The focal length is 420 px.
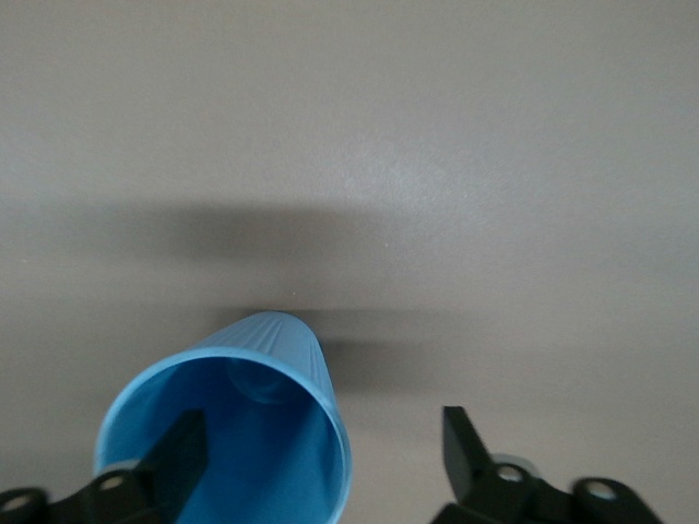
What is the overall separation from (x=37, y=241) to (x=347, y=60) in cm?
18.7

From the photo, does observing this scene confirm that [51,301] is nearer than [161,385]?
No

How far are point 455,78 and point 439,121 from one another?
2.3 centimetres

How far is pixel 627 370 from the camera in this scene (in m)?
0.240

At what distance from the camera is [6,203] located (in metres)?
0.217

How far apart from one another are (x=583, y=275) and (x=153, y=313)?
236 millimetres

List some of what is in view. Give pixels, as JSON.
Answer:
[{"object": "cup", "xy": [246, 361]}]

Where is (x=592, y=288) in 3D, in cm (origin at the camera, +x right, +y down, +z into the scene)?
(13.3, 1.4, 23.3)

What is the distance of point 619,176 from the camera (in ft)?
0.737

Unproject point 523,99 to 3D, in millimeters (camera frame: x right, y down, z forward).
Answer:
(89, -85, 218)

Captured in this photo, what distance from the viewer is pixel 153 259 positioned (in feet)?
0.733

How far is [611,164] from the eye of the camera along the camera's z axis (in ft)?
0.734

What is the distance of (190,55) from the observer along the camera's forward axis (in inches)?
8.26

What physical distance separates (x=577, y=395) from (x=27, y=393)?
0.309 meters

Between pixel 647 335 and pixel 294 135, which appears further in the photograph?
pixel 647 335

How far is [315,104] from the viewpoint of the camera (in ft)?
0.705

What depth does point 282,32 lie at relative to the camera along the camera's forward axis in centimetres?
20.9

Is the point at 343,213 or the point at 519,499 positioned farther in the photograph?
the point at 343,213
